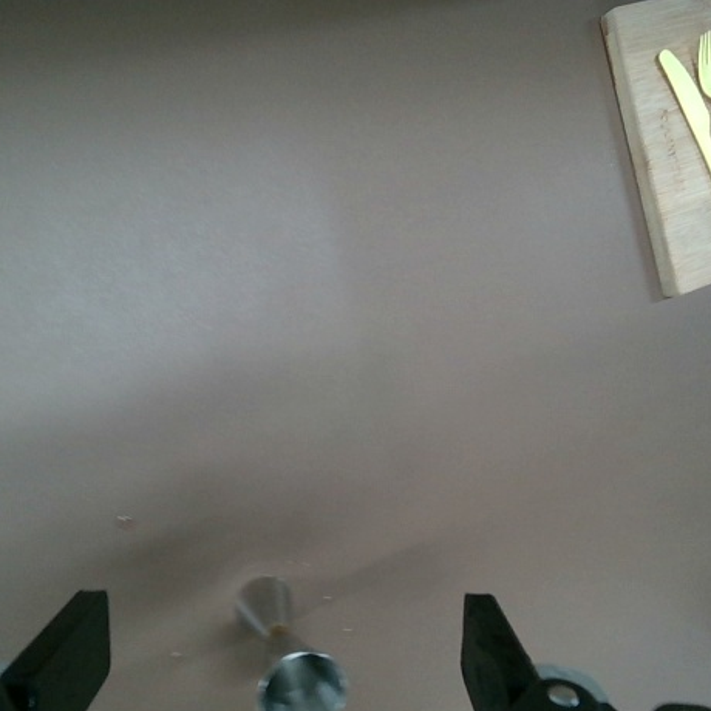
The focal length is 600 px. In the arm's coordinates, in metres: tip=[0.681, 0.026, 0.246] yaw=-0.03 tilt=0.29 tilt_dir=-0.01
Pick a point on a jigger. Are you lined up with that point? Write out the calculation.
Jigger: at (302, 685)
Where the gripper would land: (204, 439)
Offset right in the image ≈ 0.040 m
Offset up in the image ≈ -0.122 m
Image right, in the arm's axes = (cos(yaw), sin(yaw)) = (cos(-0.03), sin(-0.03)) = (1.000, -0.030)
Image up, in the arm's axes = (-sin(yaw), cos(yaw)) = (0.030, 1.000)
Move = offset right × image right + offset up × image up = 0.040 × (1.000, -0.030) + (-0.122) × (0.030, 1.000) = (0.036, -0.123) m
Target = tip + move = (0.681, 0.026) + (0.036, -0.123) = (0.717, -0.097) m
Distance to move = √(0.036² + (-0.123)²) = 0.128 m
Lined up (within 0.02 m)? 0.128 ≥ 0.02, so no
